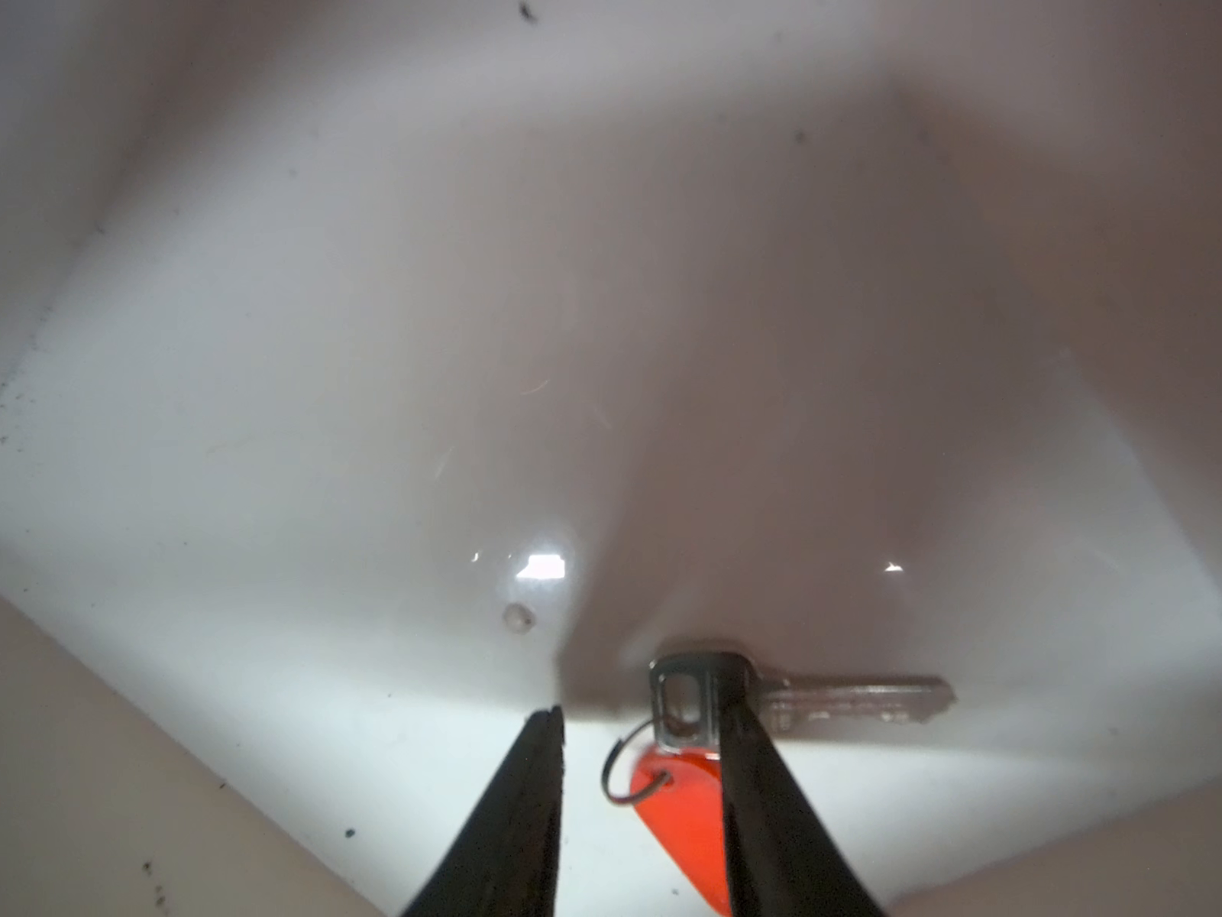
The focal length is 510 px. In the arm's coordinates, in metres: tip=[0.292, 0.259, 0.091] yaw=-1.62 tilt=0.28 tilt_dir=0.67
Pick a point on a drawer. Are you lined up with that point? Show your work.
Drawer: pixel (268, 445)
Going straight down, the gripper lands at: (640, 721)
Error right in the image ≈ -0.068 m
Error up in the image ≈ 0.050 m
Image right, in the arm's axes = (cos(yaw), sin(yaw)) = (cos(-1.62), sin(-1.62)) = (-0.049, -0.999)
Image up, in the arm's axes = (-sin(yaw), cos(yaw)) = (0.999, -0.049)
Move = error right × image right + error up × image up = -0.068 × (-0.049, -0.999) + 0.050 × (0.999, -0.049) = (0.053, 0.065) m
Goal = tip + move = (0.292, 0.259) + (0.053, 0.065) = (0.345, 0.324) m
Distance to move = √(0.053² + 0.065²) = 0.084 m
Lined up (within 0.02 m)? 0.084 ≥ 0.02, so no
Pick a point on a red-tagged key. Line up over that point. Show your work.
Red-tagged key: pixel (683, 698)
Going straight down, the gripper lands at: (640, 721)
Error right in the image ≈ 0.009 m
Error up in the image ≈ 0.007 m
Image right, in the arm's axes = (cos(yaw), sin(yaw)) = (cos(-1.62), sin(-1.62)) = (-0.049, -0.999)
Image up, in the arm's axes = (-sin(yaw), cos(yaw)) = (0.999, -0.049)
Move = error right × image right + error up × image up = 0.009 × (-0.049, -0.999) + 0.007 × (0.999, -0.049) = (0.007, -0.009) m
Goal = tip + move = (0.292, 0.259) + (0.007, -0.009) = (0.299, 0.250) m
Distance to move = √(0.007² + (-0.009)²) = 0.011 m
Already lined up (within 0.02 m)? 0.011 < 0.02, so yes
